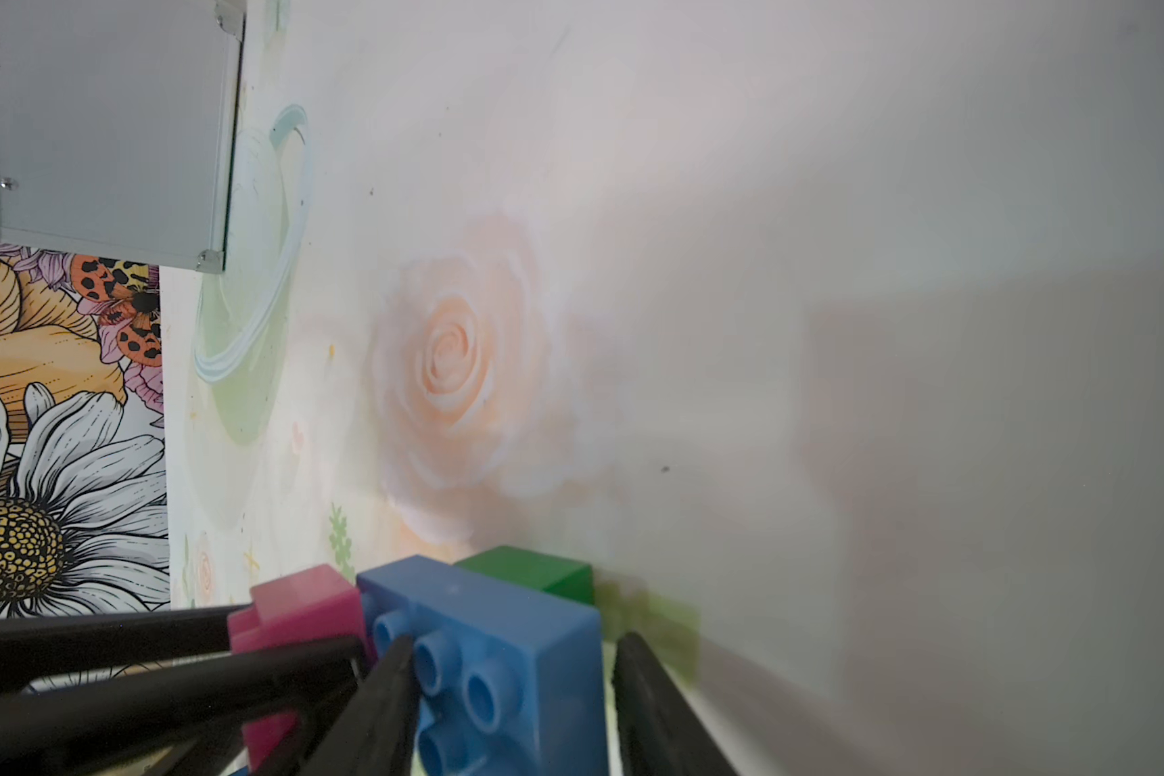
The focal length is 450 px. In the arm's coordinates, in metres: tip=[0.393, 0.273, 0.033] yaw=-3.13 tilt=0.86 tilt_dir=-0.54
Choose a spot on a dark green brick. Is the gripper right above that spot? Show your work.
Dark green brick: pixel (561, 577)
Going straight down, the gripper lands at: (519, 650)
Error right in the picture ≈ -0.005 m, after correcting for the viewing angle (in raw pixels, the point is right of the landing spot)
Error up in the picture ≈ 0.007 m
Picture right, in the arm's axes = (cos(yaw), sin(yaw)) = (cos(-3.13), sin(-3.13)) = (-1.000, -0.012)
Picture up, in the arm's axes = (-sin(yaw), cos(yaw)) = (0.012, -1.000)
Move = error right · picture right + error up · picture up = -0.005 · (-1.000, -0.012) + 0.007 · (0.012, -1.000) = (0.005, -0.007) m
New position = tip + move = (0.393, 0.273) + (0.005, -0.007) = (0.398, 0.266) m
Length of the move = √(0.005² + (-0.007)²) = 0.009 m
Lined up (within 0.02 m)? 0.009 < 0.02, so yes
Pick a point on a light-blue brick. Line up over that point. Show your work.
Light-blue brick: pixel (508, 645)
Going straight down, the gripper lands at: (519, 650)
Error right in the picture ≈ 0.006 m, after correcting for the viewing angle (in raw pixels, the point is left of the landing spot)
Error up in the picture ≈ 0.008 m
Picture right, in the arm's axes = (cos(yaw), sin(yaw)) = (cos(-3.13), sin(-3.13)) = (-1.000, -0.012)
Picture up, in the arm's axes = (-sin(yaw), cos(yaw)) = (0.012, -1.000)
Move = error right · picture right + error up · picture up = 0.006 · (-1.000, -0.012) + 0.008 · (0.012, -1.000) = (-0.006, -0.008) m
New position = tip + move = (0.393, 0.273) + (-0.006, -0.008) = (0.387, 0.265) m
Length of the move = √((-0.006)² + (-0.008)²) = 0.010 m
Already lined up (within 0.02 m)? 0.010 < 0.02, so yes
